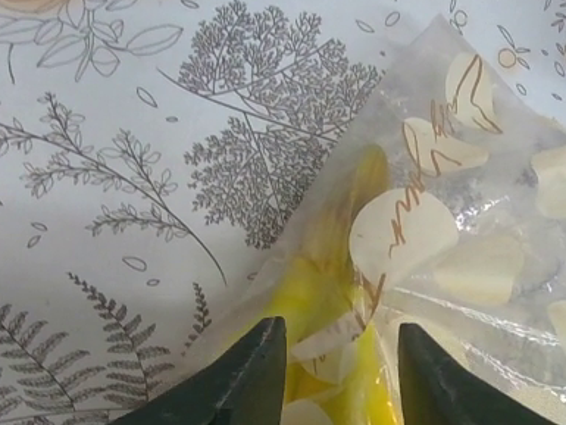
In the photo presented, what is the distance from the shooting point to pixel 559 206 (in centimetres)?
16.9

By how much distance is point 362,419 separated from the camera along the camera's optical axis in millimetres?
157

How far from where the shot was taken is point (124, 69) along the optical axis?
0.706 ft

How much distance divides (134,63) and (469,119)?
0.120 metres

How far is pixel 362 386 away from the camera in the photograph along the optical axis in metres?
0.158

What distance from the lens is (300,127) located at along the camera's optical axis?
22.7 cm

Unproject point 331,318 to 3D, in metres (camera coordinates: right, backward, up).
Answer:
(0.014, -0.159, -0.030)

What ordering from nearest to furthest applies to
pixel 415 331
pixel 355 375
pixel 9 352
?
pixel 415 331 → pixel 355 375 → pixel 9 352

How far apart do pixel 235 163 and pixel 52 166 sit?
0.063 metres

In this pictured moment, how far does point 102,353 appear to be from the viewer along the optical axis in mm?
212

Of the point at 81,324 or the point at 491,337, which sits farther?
the point at 81,324

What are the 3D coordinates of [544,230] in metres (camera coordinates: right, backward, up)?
(0.081, -0.171, -0.005)

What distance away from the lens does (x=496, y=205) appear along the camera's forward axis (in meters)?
0.165

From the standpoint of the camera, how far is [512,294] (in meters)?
0.171

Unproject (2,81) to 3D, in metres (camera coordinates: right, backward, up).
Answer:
(-0.093, -0.208, 0.043)

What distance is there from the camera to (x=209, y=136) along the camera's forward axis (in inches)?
8.67

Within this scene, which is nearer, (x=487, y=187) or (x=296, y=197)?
(x=487, y=187)

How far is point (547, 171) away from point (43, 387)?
18.5 cm

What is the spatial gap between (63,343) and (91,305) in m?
0.017

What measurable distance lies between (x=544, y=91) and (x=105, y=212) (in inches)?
7.41

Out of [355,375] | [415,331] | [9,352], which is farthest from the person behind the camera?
[9,352]

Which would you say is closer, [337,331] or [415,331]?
[415,331]

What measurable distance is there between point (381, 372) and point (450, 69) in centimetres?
11.4
